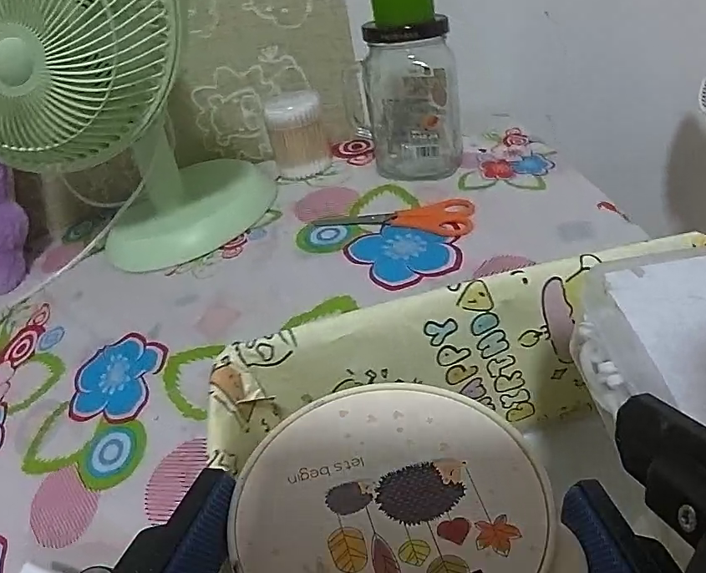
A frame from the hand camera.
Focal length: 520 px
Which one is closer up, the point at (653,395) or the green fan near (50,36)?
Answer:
The point at (653,395)
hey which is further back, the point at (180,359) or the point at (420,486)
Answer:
The point at (180,359)
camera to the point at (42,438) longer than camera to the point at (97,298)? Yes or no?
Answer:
No
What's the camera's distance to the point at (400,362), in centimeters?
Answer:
About 17.2cm
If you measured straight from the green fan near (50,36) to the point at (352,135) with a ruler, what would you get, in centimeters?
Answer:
About 35.9cm
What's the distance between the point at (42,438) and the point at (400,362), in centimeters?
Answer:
About 26.0cm
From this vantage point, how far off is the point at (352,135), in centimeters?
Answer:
About 55.9cm
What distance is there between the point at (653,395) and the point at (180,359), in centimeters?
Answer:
About 28.6cm
